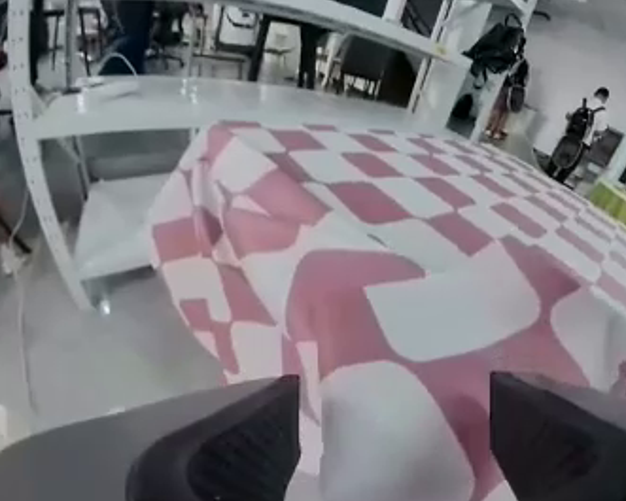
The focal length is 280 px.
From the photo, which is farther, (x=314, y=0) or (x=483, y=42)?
(x=483, y=42)

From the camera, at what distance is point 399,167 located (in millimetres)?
396

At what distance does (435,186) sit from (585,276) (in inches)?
9.14

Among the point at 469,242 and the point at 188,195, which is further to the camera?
the point at 188,195

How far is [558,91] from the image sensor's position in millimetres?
3011

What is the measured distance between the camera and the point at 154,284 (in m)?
1.133

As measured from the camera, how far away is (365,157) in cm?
39.8

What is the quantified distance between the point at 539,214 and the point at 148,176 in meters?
1.610

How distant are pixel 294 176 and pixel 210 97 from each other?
88.8cm

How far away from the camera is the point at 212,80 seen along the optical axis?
1.212 m

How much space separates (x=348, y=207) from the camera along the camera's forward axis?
0.278 meters

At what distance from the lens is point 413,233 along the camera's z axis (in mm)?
257

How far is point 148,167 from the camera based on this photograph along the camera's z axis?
1.394 metres

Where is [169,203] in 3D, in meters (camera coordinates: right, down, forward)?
(-0.233, -0.072, 0.460)

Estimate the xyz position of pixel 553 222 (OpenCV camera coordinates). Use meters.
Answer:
(0.376, -0.044, 0.346)

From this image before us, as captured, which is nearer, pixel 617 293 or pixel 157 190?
pixel 617 293

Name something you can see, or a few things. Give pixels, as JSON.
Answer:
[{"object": "tablecloth", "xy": [386, 426]}]

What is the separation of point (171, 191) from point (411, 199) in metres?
0.375
